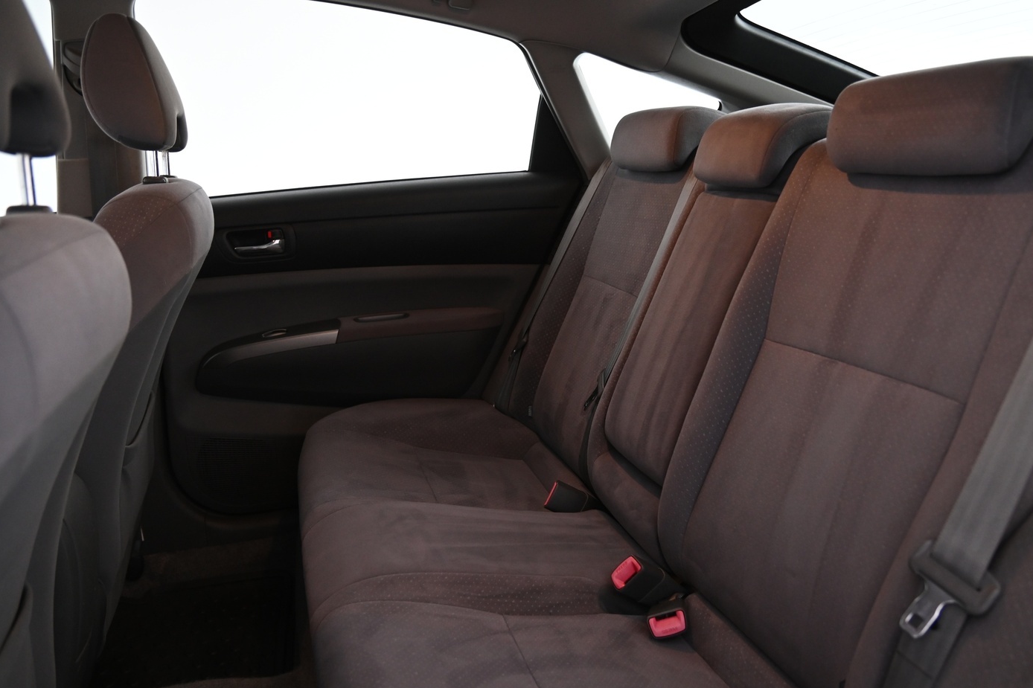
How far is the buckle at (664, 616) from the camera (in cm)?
100.5
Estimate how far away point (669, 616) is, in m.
0.990
